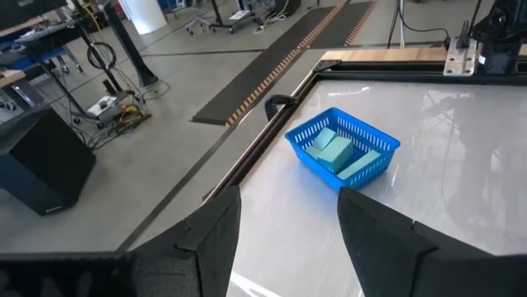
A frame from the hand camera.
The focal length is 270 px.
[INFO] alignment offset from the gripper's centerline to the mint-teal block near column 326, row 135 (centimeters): 9.7 right, then 8.2 down
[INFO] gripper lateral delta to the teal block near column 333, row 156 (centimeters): 10.0 right
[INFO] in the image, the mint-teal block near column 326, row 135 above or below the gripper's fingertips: above
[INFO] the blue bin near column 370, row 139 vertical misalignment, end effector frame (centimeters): 7.6 down
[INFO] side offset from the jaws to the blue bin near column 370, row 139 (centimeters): 16.0 right
